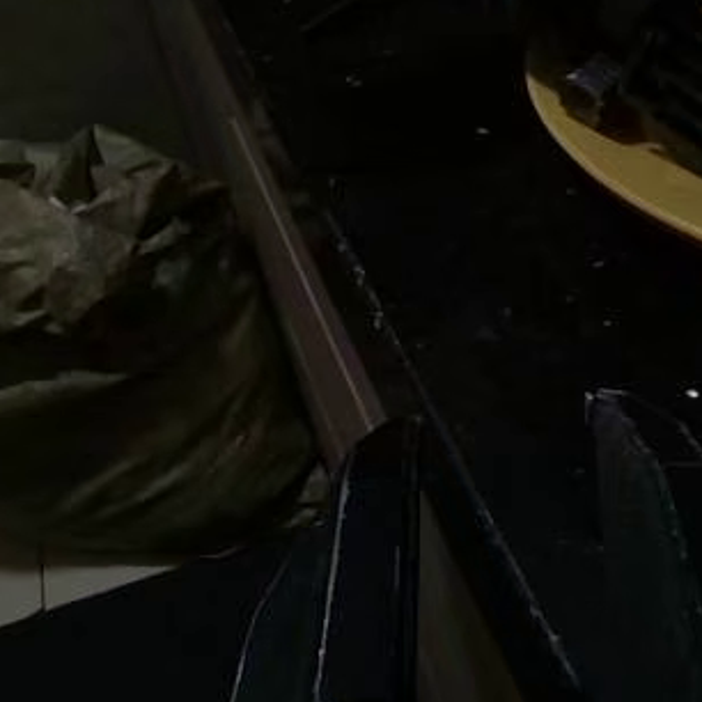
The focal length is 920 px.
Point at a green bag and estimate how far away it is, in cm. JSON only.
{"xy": [49, 336], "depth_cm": 92.6}
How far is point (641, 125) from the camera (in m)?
0.228
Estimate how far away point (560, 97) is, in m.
0.234
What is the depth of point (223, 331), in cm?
101.6
